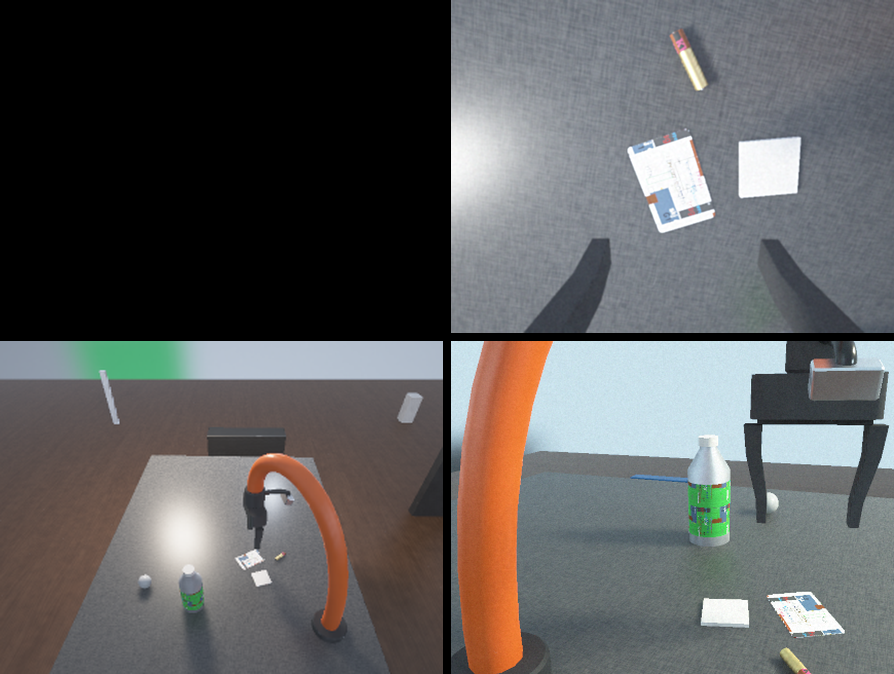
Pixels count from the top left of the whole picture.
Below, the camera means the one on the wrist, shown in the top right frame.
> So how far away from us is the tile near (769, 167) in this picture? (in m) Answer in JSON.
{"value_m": 0.242}
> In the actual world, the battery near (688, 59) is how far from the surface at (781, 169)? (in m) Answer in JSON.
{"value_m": 0.120}
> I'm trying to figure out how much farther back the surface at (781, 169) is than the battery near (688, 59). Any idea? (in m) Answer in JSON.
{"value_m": 0.037}
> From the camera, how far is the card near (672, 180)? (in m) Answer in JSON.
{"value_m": 0.247}
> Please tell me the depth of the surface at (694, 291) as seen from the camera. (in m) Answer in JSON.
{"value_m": 0.288}
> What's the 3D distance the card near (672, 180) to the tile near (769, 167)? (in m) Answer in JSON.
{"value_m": 0.083}
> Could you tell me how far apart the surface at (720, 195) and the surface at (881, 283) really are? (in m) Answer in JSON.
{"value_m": 0.198}
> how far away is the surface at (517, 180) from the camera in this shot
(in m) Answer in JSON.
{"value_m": 0.243}
